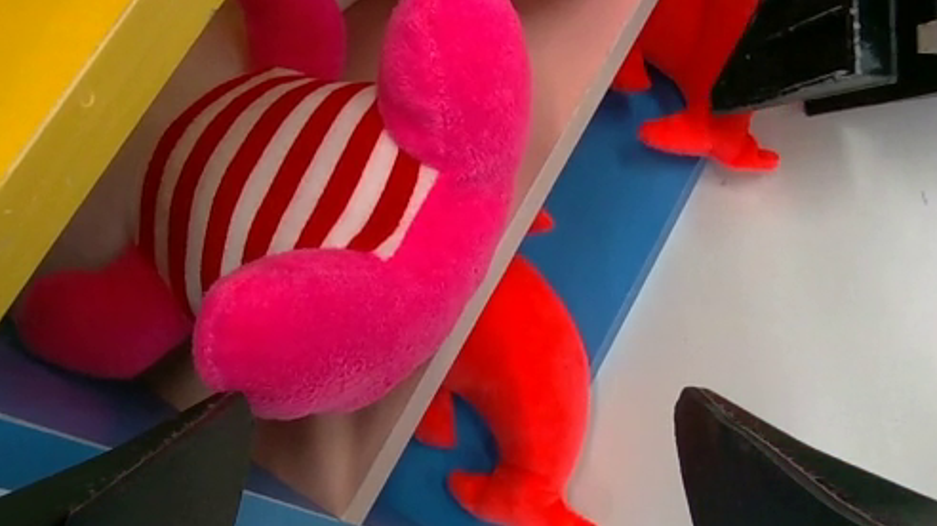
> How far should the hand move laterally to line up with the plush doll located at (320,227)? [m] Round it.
Left: 0.03 metres.
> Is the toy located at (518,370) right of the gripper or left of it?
Right.
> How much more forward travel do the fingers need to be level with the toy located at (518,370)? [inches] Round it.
4 inches.
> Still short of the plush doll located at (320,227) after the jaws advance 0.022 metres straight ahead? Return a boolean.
True
